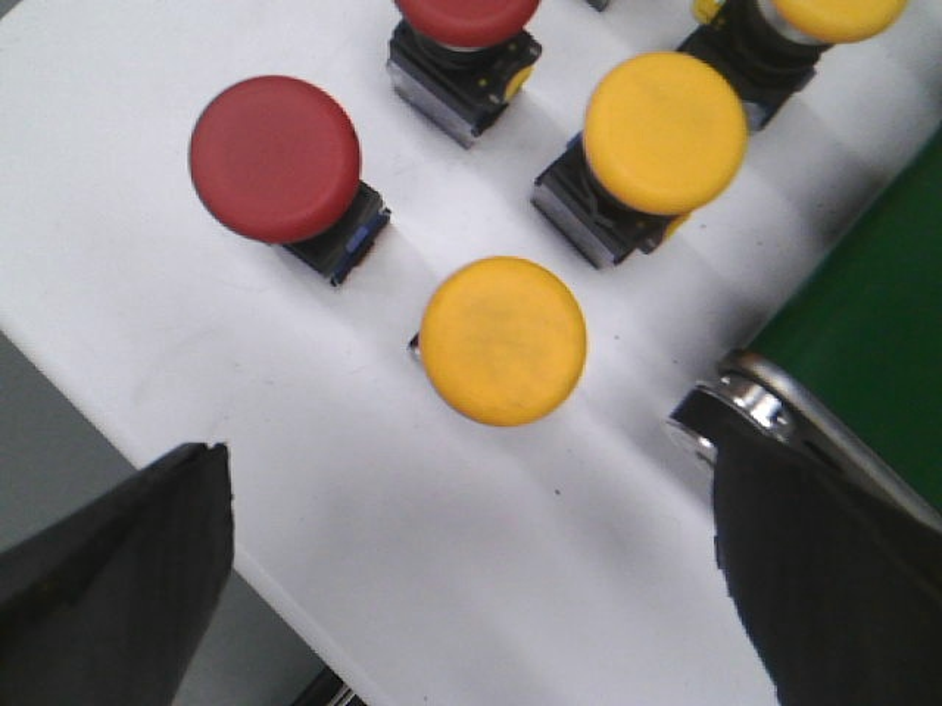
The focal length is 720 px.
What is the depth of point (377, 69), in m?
0.243
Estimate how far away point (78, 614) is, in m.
0.066
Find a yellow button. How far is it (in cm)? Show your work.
Location: (502, 334)
Edge pixels: (445, 283), (563, 400)
Apparent size = sqrt((563 - 445)^2 + (400 - 283)^2) = 166 px
Actual size: about 3.7 cm
Distance = focal length * actual size / apparent size = 720 * 3.7 / 166 = 16.0 cm
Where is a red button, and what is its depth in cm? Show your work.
Location: (273, 146)
Edge pixels: (190, 160), (359, 160)
Apparent size = 359 - 190 = 169 px
Actual size: about 3.7 cm
Distance = focal length * actual size / apparent size = 720 * 3.7 / 169 = 15.8 cm
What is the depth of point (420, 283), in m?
0.236
